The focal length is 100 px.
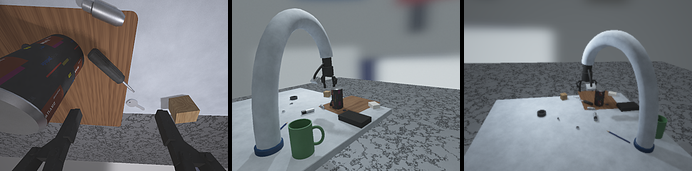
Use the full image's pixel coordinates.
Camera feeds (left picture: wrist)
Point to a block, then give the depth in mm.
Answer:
(183, 109), 195 mm

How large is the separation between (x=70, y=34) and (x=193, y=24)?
0.568ft

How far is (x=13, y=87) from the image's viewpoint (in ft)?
0.211

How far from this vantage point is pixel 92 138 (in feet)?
7.685

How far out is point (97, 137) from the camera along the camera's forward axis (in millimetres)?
2296

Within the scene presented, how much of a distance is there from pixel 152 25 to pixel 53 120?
365 mm

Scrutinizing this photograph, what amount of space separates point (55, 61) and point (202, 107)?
322mm

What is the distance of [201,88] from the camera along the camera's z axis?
0.202 m

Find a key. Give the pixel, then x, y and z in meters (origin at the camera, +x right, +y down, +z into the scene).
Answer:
(134, 104), at (0.049, 0.045, 0.238)

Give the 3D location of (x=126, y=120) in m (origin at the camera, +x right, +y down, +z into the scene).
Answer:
(0.222, 0.641, 1.764)

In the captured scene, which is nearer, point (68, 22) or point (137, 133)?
point (68, 22)

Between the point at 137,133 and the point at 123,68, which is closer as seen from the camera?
the point at 123,68

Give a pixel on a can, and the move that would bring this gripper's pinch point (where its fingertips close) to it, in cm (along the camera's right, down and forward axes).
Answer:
[36,83], offset (-6.5, -3.1, -2.6)

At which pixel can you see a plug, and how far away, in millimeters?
(104, 12), 113 millimeters

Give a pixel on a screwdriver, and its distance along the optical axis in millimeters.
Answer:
(107, 66), 157 millimeters

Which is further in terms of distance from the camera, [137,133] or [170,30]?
[137,133]

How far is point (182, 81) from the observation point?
7.61 inches

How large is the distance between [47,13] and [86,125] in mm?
2078

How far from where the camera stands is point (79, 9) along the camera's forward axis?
127 millimetres

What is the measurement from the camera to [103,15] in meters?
0.115

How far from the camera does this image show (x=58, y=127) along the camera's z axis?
204.1 cm

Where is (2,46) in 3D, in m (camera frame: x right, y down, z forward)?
(-0.188, -0.065, 0.164)
